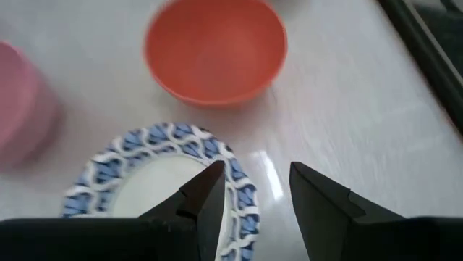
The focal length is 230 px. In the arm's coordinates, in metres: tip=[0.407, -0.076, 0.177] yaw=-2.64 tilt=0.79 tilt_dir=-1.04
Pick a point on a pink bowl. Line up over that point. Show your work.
Pink bowl: pixel (31, 101)
Where the gripper would land: (247, 207)
Gap right in the picture ≈ -0.229 m
Gap up in the picture ≈ 0.100 m
Picture right, in the arm's axes = (cos(yaw), sin(yaw)) = (cos(-2.64), sin(-2.64)) = (-0.877, -0.481)
Picture up, in the arm's axes = (-sin(yaw), cos(yaw)) = (0.481, -0.877)
Move = gap right × picture right + gap up × picture up = -0.229 × (-0.877, -0.481) + 0.100 × (0.481, -0.877) = (0.249, 0.022) m
New position = tip + move = (0.407, -0.076) + (0.249, 0.022) = (0.656, -0.054) m
Length of the move = √(0.249² + 0.022²) = 0.250 m
Lined up before the move (within 0.02 m)? 0.250 ≥ 0.02, so no
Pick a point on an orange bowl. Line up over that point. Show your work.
Orange bowl: pixel (215, 42)
Where the gripper would land: (247, 207)
Gap right in the picture ≈ -0.041 m
Gap up in the picture ≈ 0.227 m
Picture right, in the arm's axes = (cos(yaw), sin(yaw)) = (cos(-2.64), sin(-2.64)) = (-0.877, -0.481)
Picture up, in the arm's axes = (-sin(yaw), cos(yaw)) = (0.481, -0.877)
Move = gap right × picture right + gap up × picture up = -0.041 × (-0.877, -0.481) + 0.227 × (0.481, -0.877) = (0.145, -0.179) m
New position = tip + move = (0.407, -0.076) + (0.145, -0.179) = (0.552, -0.255) m
Length of the move = √(0.145² + (-0.179)²) = 0.230 m
Lined up before the move (within 0.02 m)? 0.230 ≥ 0.02, so no
